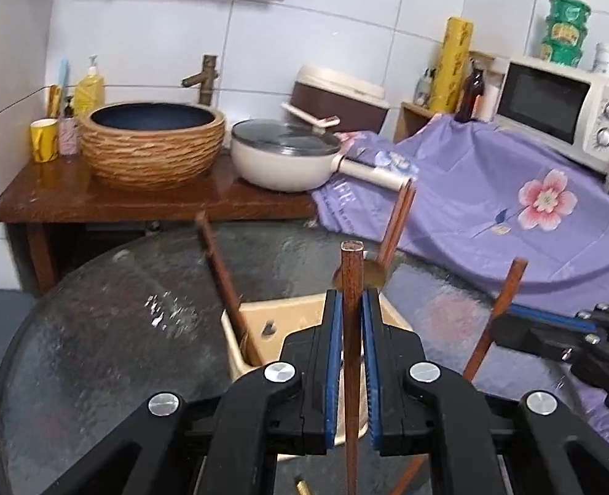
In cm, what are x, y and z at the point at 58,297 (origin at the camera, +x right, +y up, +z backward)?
(-37.2, -8.6, -47.6)

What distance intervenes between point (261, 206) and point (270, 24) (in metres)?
0.643

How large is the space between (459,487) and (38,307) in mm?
580

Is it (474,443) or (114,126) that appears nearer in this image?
(474,443)

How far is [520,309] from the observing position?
0.160 meters

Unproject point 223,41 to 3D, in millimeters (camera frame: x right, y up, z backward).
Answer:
(-273, 629, -1034)

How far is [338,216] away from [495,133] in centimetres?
55.0

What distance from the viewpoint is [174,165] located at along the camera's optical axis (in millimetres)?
786

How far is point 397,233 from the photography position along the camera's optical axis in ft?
1.111

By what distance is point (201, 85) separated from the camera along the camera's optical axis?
101.4cm

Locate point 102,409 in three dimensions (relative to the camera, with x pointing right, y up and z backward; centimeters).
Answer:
(-22.8, -18.3, -34.8)

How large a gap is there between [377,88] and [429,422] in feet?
3.846

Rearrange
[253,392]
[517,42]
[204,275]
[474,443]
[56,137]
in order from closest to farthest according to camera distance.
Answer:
[474,443]
[253,392]
[204,275]
[56,137]
[517,42]

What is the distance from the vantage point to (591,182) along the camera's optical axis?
0.696 metres

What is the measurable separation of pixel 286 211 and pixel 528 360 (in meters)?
0.605

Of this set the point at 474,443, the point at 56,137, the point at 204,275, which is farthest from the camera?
the point at 56,137

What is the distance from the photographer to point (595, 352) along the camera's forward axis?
11.9 cm

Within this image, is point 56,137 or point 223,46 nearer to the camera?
point 56,137

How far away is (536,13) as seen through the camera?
89.1cm

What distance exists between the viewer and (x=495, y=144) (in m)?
0.959

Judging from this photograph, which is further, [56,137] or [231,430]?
[56,137]

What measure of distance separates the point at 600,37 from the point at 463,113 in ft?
2.101

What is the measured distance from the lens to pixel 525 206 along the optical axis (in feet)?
2.741
